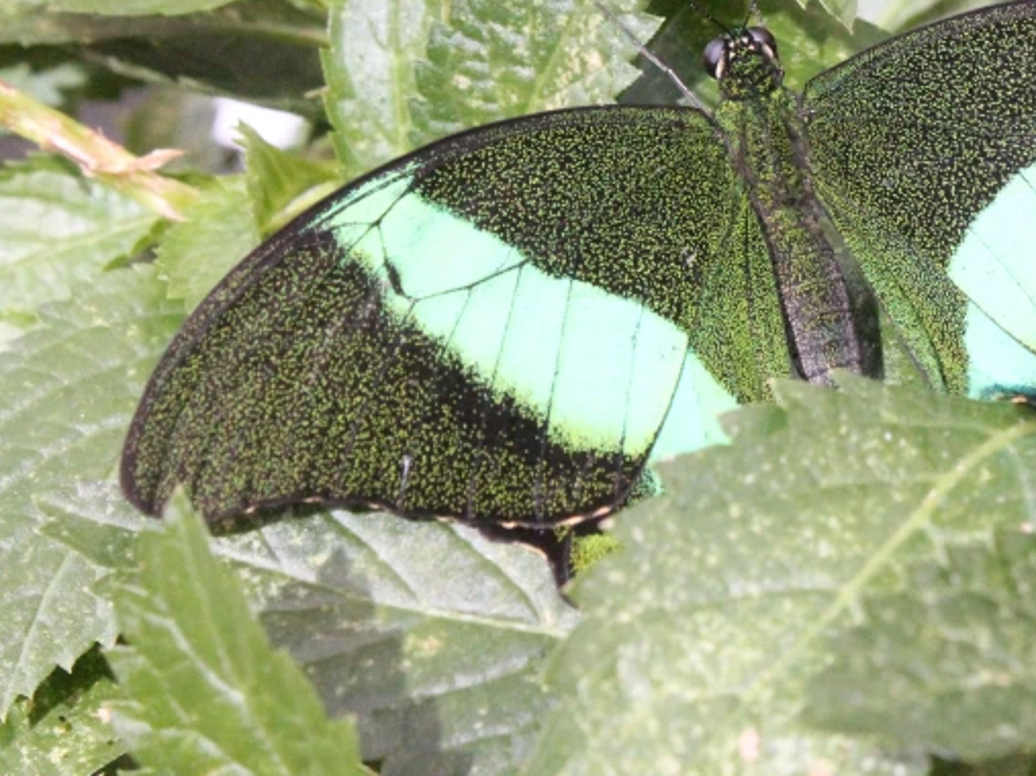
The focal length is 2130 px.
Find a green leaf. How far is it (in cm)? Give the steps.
Pixel: (785, 572)
Endpoints: (532, 764), (1018, 409)
Span in pixels = sqrt((1018 - 532)^2 + (764 - 409)^2) = 602 px
Actual span: about 3.8 cm
Depth = focal length * actual span / span in pixels = 2130 * 3.8 / 602 = 13.4 cm
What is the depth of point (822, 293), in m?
0.16
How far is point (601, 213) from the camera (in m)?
0.16
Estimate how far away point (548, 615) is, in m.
0.15
